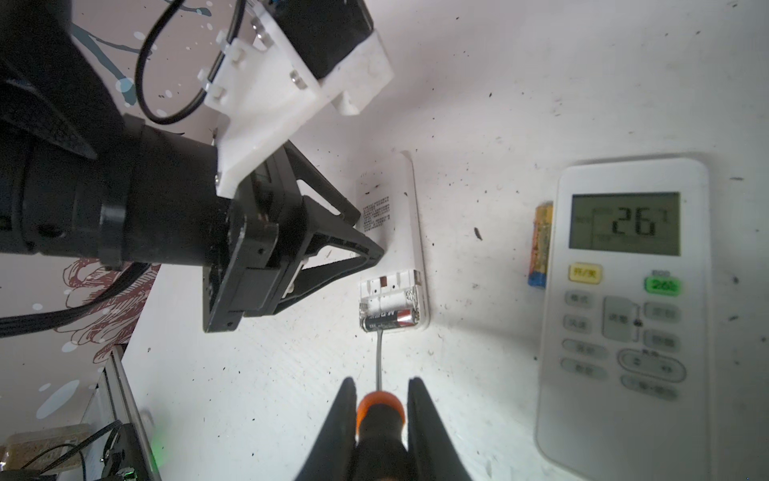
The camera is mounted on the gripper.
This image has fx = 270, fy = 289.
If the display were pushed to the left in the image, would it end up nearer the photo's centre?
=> Yes
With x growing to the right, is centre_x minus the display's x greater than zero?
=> No
